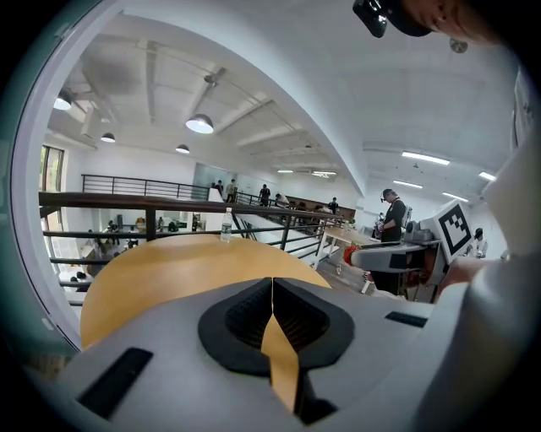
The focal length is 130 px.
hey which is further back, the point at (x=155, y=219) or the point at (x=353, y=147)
point at (x=353, y=147)
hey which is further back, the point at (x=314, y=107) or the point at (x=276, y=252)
point at (x=314, y=107)
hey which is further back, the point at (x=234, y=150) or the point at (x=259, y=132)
point at (x=234, y=150)
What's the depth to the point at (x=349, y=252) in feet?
0.6
